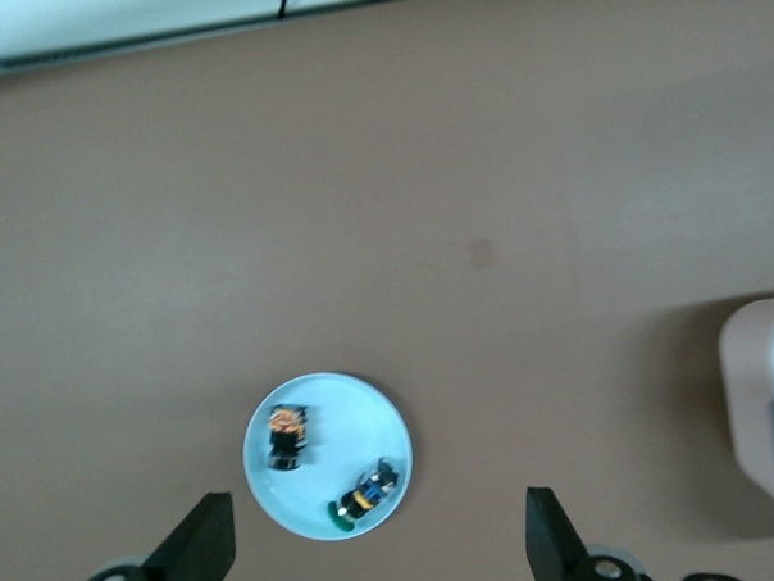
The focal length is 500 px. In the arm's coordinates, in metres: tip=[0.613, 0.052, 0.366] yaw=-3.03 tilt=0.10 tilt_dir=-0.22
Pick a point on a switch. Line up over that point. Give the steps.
Switch: at (288, 435)
Where the gripper would land: (439, 350)
Offset right in the image ≈ -0.162 m
Offset up in the image ≈ -0.086 m
Image right, in the arm's axes = (cos(yaw), sin(yaw)) = (cos(-3.03), sin(-3.03)) = (-0.994, -0.111)
Image up, in the arm's axes = (-sin(yaw), cos(yaw)) = (0.111, -0.994)
Move = offset right · image right + offset up · image up = -0.162 · (-0.994, -0.111) + (-0.086) · (0.111, -0.994) = (0.151, 0.103) m
Goal = tip + move = (0.613, 0.052) + (0.151, 0.103) = (0.764, 0.155) m
Length of the move = √(0.151² + 0.103²) = 0.183 m
Already lined up (within 0.02 m)? 0.183 ≥ 0.02, so no
